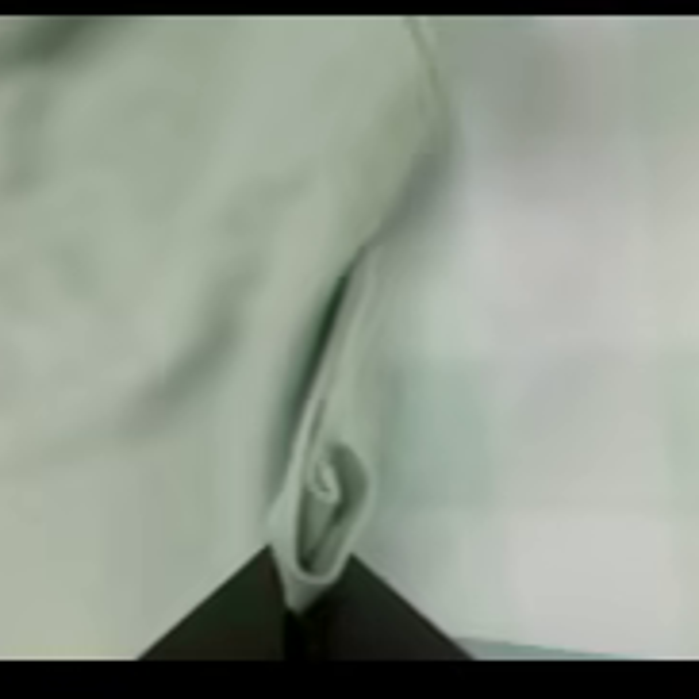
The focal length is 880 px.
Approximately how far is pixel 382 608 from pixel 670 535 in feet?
0.299

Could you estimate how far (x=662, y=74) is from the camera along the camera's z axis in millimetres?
173

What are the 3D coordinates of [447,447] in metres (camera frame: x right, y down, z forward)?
(0.024, 0.024, 0.221)

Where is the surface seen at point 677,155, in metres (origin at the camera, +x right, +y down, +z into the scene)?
(0.063, -0.037, 0.177)

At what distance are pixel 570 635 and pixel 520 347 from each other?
81 mm

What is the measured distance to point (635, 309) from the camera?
0.192 metres

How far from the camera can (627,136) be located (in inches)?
7.06

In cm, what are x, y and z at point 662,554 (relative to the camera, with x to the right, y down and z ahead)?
(7.4, 4.9, 21.2)

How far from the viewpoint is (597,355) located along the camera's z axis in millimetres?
199

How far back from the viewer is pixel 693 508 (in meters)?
0.204

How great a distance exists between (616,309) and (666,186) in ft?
0.091

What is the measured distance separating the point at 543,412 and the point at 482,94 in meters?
0.074

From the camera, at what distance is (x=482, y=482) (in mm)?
222

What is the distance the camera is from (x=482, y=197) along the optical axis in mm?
194

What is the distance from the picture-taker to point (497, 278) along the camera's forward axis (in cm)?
20.0

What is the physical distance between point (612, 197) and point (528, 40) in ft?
0.117

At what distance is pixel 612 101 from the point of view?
0.178 metres

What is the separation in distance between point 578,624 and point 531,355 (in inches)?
2.94
